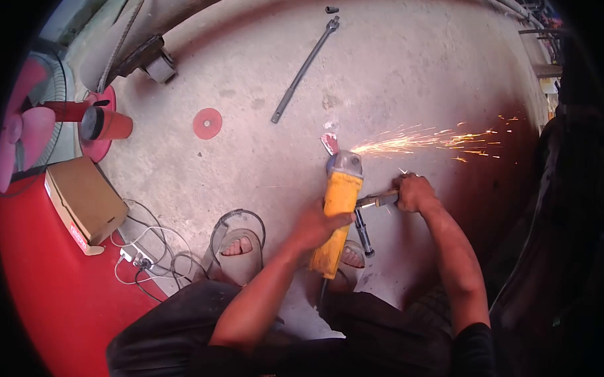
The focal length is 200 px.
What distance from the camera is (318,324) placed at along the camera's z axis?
625mm

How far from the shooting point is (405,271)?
24.63 inches

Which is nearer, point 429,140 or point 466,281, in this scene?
point 466,281

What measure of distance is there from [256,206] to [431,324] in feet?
1.961

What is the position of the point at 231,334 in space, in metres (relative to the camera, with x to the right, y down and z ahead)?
(-0.121, 0.244, 0.260)

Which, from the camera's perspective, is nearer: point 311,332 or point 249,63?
point 249,63

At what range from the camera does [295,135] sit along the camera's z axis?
493 mm

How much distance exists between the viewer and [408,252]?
61.1cm

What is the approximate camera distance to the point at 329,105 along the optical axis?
1.612ft

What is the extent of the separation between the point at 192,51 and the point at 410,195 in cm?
69.0

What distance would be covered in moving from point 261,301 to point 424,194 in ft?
1.373

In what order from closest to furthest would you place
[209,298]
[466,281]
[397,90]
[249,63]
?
1. [466,281]
2. [209,298]
3. [249,63]
4. [397,90]

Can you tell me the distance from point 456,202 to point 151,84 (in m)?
1.078

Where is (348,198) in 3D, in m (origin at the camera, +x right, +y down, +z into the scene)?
(0.090, 0.020, 0.381)

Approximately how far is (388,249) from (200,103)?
70.5 cm

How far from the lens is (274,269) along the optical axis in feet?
1.052

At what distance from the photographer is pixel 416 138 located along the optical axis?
1.716 feet

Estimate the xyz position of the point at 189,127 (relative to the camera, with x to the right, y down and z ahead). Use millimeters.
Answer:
(-290, -158, 449)

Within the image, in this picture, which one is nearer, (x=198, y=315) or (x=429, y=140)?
(x=198, y=315)

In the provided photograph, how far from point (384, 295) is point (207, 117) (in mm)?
804

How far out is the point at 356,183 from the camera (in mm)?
385

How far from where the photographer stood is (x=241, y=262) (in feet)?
1.561

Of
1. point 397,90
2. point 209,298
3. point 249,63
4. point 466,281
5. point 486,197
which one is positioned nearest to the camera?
point 466,281
